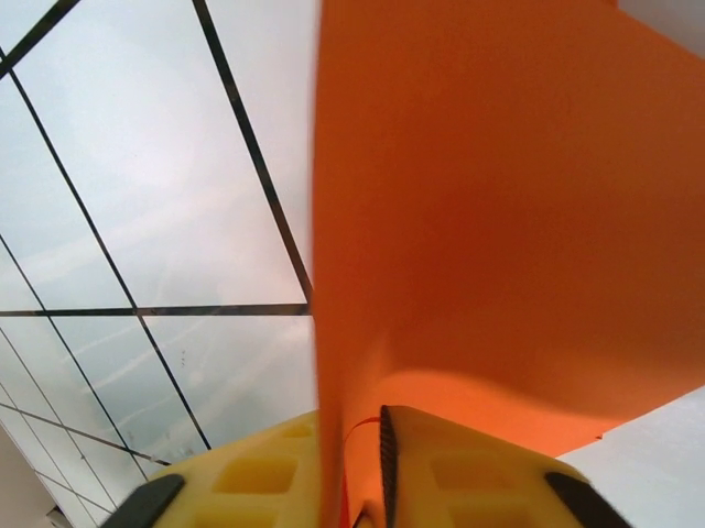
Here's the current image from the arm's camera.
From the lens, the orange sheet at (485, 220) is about 8.0 cm away.
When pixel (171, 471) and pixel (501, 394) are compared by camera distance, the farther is pixel (501, 394).
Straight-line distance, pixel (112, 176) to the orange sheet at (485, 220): 12.8 cm.
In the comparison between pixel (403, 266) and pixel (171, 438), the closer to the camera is pixel (403, 266).
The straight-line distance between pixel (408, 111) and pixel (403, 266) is 3.1 cm.
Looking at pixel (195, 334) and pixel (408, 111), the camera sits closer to pixel (408, 111).
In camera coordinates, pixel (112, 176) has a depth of 14.8 cm.
